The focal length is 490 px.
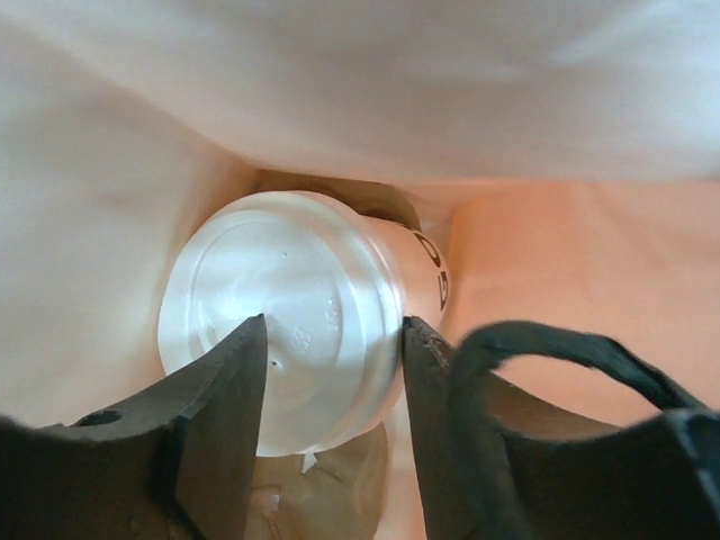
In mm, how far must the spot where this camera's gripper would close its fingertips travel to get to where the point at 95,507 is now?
105

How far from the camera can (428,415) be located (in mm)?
95

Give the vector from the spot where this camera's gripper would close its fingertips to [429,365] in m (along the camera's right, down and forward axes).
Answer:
(0.023, 0.003, -0.046)

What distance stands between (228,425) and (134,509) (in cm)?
3.4

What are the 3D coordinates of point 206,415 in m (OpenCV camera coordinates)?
(-0.025, 0.024, 0.077)

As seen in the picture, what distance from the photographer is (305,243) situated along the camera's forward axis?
0.130 metres

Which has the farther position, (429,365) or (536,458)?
(429,365)

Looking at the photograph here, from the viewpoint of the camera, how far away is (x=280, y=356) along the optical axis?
0.131m

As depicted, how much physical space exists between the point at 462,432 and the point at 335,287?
6.3cm

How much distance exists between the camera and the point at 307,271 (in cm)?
13.0

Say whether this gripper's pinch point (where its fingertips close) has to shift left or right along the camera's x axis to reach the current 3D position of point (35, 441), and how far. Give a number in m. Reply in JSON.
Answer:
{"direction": "left", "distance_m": 0.017}

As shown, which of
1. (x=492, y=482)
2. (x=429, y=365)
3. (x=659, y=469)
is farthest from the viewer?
(x=429, y=365)

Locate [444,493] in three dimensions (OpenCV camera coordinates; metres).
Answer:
(0.014, 0.037, 0.081)

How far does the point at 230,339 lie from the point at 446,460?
0.200 ft

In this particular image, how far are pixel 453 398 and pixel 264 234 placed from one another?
0.073 meters

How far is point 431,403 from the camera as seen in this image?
0.092 m

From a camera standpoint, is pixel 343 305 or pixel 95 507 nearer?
pixel 95 507

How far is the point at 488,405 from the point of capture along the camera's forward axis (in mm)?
82

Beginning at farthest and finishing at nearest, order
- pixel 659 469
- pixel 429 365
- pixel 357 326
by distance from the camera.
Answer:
1. pixel 357 326
2. pixel 429 365
3. pixel 659 469

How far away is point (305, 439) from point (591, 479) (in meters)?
0.101

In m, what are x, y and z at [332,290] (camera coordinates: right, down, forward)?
(-0.007, 0.005, 0.127)

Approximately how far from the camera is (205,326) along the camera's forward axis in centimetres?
14.2

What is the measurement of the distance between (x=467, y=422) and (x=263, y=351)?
0.218 ft

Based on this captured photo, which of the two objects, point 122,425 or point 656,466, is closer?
point 656,466

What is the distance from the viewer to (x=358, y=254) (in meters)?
0.132

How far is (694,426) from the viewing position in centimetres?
3.4
